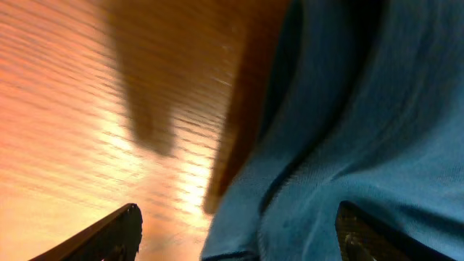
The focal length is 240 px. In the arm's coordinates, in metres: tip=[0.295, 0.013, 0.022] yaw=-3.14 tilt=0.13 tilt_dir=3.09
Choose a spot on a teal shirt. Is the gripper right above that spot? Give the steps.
Teal shirt: at (377, 130)
Going straight down, the gripper lands at: (223, 165)
Offset right in the picture ≈ 0.078 m
Offset up in the picture ≈ 0.020 m
Picture right, in the arm's axes = (cos(yaw), sin(yaw)) = (cos(-3.14), sin(-3.14)) = (-1.000, -0.002)
Picture up, in the arm's axes = (-sin(yaw), cos(yaw)) = (0.002, -1.000)
Move = offset right × picture right + offset up × picture up = 0.078 × (-1.000, -0.002) + 0.020 × (0.002, -1.000) = (-0.078, -0.020) m
New position = tip + move = (0.295, 0.013) + (-0.078, -0.020) = (0.217, -0.007) m
Distance to move = √((-0.078)² + (-0.020)²) = 0.081 m
Lined up (within 0.02 m)? 0.081 ≥ 0.02, so no
